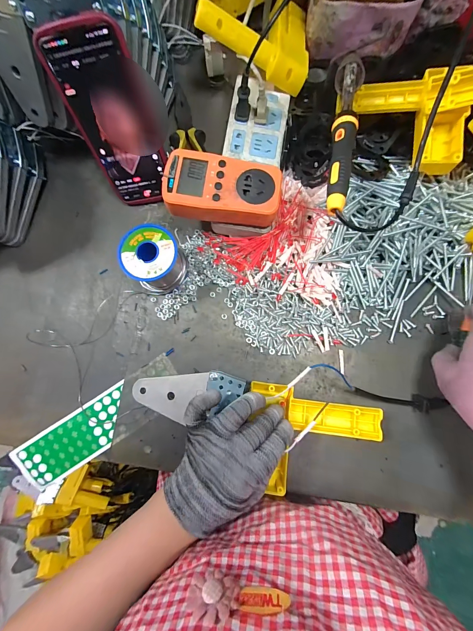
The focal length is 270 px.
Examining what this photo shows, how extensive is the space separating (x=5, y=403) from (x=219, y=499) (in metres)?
0.307

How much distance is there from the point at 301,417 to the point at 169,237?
0.833ft

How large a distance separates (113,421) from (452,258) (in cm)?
46.6

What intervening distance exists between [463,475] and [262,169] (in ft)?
1.379

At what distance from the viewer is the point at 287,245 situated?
34.2cm

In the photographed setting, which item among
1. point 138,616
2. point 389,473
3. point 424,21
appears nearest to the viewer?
point 138,616

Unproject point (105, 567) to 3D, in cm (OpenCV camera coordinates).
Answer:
(-12.5, 23.9, 25.4)

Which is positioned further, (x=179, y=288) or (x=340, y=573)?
(x=179, y=288)

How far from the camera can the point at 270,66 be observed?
0.337 meters

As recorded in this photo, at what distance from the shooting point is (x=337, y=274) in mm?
338

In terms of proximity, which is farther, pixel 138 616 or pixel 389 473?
pixel 389 473

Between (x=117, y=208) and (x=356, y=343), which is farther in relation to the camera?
(x=117, y=208)

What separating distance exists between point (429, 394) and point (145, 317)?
1.188 ft

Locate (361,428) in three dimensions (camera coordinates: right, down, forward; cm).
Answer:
(14.2, 12.8, 30.2)

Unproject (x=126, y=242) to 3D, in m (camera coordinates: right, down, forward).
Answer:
(-0.123, -0.082, 0.300)

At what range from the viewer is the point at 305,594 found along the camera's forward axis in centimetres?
20.1

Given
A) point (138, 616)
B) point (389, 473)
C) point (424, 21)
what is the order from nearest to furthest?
point (138, 616), point (389, 473), point (424, 21)

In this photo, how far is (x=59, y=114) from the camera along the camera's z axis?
324 mm

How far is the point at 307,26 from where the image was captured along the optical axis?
347 mm

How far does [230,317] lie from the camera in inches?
13.58

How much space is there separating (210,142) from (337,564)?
48.9 centimetres

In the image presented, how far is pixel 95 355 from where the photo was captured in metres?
0.344

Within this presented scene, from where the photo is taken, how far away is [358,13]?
320mm
